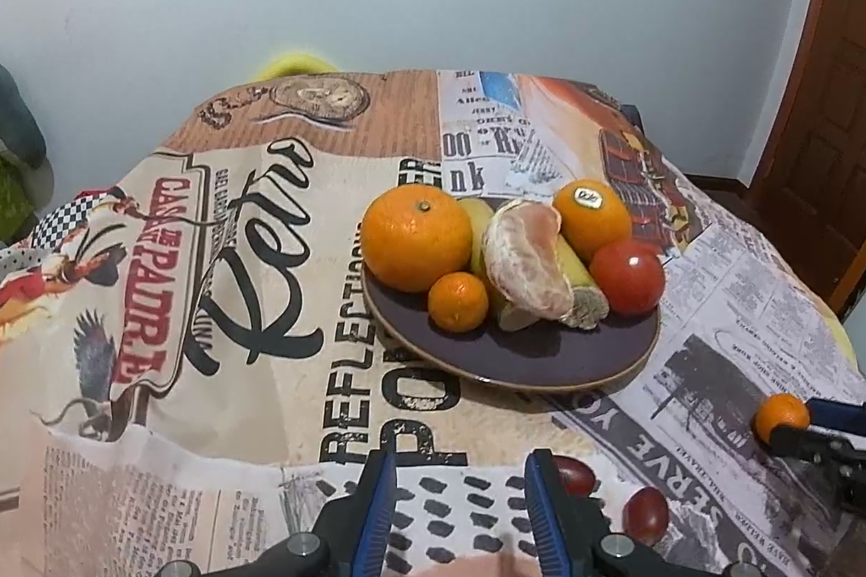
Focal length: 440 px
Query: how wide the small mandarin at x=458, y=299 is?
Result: 1.3 in.
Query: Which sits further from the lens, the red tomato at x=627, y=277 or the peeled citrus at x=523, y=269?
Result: The red tomato.
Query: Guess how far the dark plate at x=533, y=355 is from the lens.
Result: 9.8 in.
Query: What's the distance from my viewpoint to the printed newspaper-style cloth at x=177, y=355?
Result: 8.6 in.
